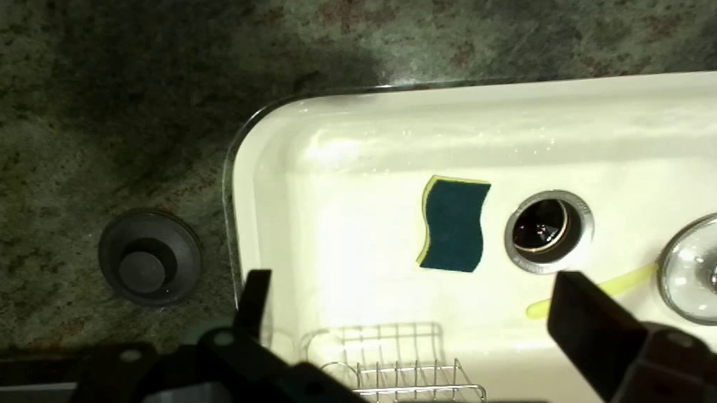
The drain at (550, 232) from the sink at (354, 226), distance? Round it.
Answer: roughly 26 centimetres
How long is the sponge at its longest point? Round it.
Answer: roughly 12 centimetres
Check whether the sponge measures more than 20 centimetres from side to side. True or false?
Answer: false
How far back from the lens is the drain? Round it.
Answer: roughly 67 centimetres
The sponge at (454, 226) and the metal holder at (413, 387): distance? Round it.
Answer: roughly 22 centimetres
Looking at this photo, what's the depth of the sponge? Round it.
Answer: roughly 65 centimetres
